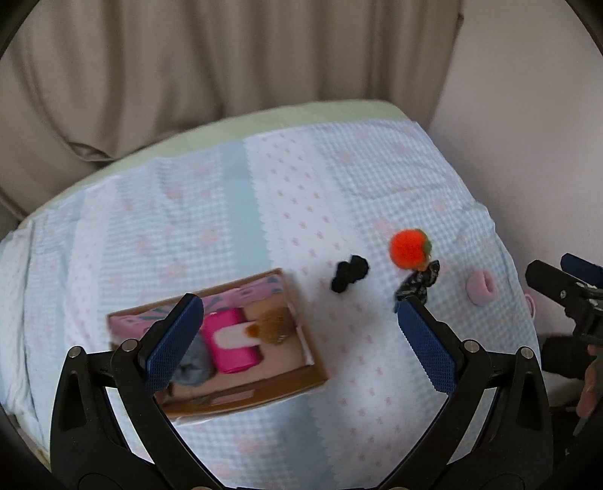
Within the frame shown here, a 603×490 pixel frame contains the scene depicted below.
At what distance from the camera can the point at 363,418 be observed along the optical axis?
27.7 centimetres

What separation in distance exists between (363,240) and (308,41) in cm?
59.2

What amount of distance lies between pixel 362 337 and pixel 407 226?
0.24 m

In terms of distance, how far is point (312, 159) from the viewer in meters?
0.54

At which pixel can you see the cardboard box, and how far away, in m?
(241, 400), 0.240 m

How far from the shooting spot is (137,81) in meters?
0.42

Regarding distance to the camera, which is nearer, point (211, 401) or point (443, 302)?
point (211, 401)

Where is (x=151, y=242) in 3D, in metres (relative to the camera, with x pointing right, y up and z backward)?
(-0.336, -0.023, -0.437)

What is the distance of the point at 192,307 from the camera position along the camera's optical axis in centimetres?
9.6

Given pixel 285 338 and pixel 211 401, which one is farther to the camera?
pixel 285 338

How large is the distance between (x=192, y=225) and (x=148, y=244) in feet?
0.39

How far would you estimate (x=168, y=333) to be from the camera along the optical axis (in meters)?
0.07

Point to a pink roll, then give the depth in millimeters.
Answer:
(237, 359), 303 millimeters

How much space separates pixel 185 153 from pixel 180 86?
21.5 centimetres

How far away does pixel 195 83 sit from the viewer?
1.741ft

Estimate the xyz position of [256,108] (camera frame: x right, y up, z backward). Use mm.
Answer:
(-152, 416, -689)

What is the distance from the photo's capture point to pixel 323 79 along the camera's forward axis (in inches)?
25.93

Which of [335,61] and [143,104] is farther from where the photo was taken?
[335,61]

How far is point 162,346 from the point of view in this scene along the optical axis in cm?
6.9

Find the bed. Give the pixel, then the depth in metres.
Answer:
(234, 211), 0.474 metres
